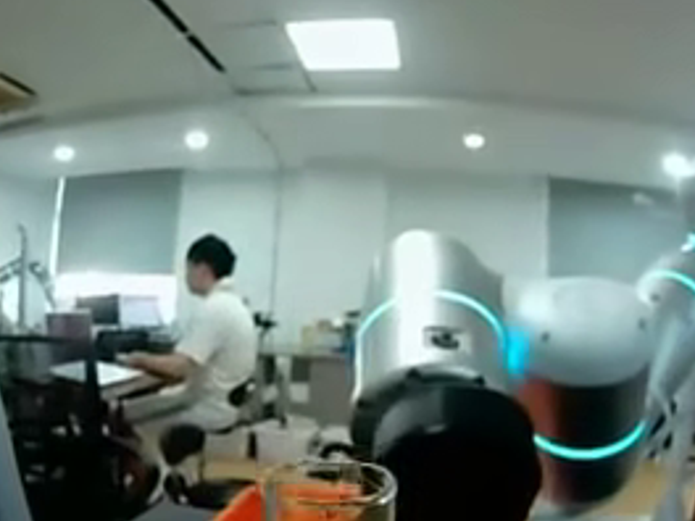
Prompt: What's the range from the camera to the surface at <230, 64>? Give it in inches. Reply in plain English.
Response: In camera coordinates, the surface at <230, 64> has a depth of 136.2 inches.

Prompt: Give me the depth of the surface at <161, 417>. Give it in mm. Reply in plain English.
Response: Relative to the camera, the surface at <161, 417> sits at a depth of 2356 millimetres.

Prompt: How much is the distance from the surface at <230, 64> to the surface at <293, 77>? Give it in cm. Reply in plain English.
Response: The distance of the surface at <230, 64> from the surface at <293, 77> is about 45.0 centimetres.

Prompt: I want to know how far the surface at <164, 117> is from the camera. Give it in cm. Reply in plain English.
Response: The surface at <164, 117> appears at a camera distance of 412.7 centimetres.

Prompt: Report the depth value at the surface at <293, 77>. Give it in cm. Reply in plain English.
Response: Seen from the camera, the surface at <293, 77> lies at a depth of 368.1 centimetres.

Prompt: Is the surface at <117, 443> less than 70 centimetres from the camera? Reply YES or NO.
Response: NO

